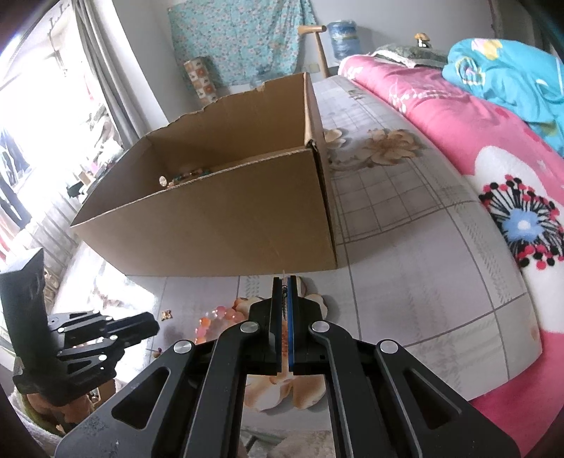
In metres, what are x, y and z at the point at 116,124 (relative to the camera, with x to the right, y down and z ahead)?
(-1.463, -0.914, 1.232)

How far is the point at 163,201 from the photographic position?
0.12 m

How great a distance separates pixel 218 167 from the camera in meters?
0.34

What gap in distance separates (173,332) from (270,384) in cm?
11.0

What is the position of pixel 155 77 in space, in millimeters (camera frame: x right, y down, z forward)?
(-1115, -1293, 1212)

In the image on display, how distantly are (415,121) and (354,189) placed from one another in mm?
200

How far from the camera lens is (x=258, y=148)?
0.32m

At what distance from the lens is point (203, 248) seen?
15.9 cm

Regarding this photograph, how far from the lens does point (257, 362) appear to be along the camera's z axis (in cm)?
6.6

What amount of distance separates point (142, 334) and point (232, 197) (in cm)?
15.5

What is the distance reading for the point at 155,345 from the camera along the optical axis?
0.17 m

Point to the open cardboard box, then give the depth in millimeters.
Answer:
(212,226), 134 millimeters

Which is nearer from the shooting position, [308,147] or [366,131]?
[308,147]

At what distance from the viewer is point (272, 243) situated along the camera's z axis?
0.15 meters

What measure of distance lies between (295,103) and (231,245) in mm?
219

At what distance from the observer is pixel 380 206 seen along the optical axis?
0.636 ft

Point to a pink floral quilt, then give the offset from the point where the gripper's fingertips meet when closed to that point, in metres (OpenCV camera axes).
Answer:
(458, 141), offset (0.217, -0.152, 0.066)

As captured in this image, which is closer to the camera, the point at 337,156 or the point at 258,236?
the point at 258,236

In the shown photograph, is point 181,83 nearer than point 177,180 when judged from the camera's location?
No

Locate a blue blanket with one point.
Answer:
[511,81]

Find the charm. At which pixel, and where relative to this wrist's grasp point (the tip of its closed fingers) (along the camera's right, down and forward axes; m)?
[166, 314], offset (-0.129, 0.051, 0.060)
